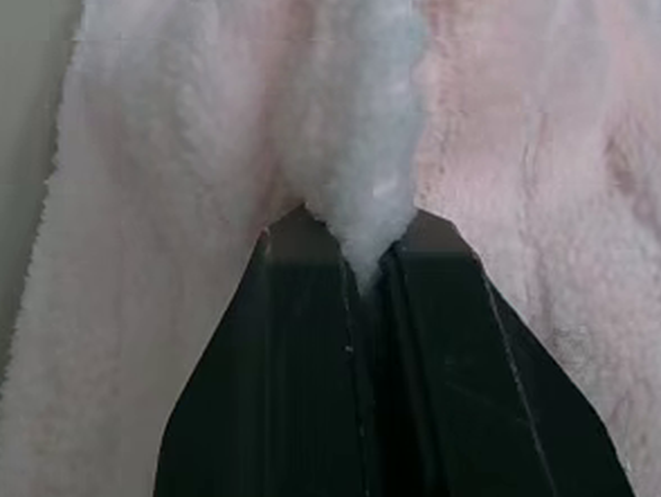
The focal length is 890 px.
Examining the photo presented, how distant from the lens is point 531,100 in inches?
4.44

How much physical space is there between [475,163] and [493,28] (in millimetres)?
18

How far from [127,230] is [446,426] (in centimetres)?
7.1

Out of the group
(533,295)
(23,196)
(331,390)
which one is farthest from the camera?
(23,196)

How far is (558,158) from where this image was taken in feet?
0.374

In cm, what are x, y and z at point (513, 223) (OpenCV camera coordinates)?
(2.2, -0.3, 10.8)

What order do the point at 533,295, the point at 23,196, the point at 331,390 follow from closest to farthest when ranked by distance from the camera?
1. the point at 331,390
2. the point at 533,295
3. the point at 23,196

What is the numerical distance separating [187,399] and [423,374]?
0.058ft

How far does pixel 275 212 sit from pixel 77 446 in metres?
0.046

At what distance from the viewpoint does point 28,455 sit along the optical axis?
0.123 metres

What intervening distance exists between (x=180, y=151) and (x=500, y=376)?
5.9cm

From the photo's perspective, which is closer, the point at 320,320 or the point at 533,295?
the point at 320,320

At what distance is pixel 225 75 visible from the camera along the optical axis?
109 millimetres

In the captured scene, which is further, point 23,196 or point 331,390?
point 23,196

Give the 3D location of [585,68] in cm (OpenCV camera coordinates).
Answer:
(3.4, -2.4, 11.9)

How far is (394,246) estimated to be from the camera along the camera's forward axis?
0.256 feet

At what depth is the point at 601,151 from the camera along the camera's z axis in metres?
0.117

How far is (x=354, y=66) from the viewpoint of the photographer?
3.67 inches

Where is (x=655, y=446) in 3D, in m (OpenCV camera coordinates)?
(0.034, 0.021, 0.099)

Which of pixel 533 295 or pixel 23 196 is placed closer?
pixel 533 295

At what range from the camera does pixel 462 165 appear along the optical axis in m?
0.108

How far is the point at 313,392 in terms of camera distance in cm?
6.6
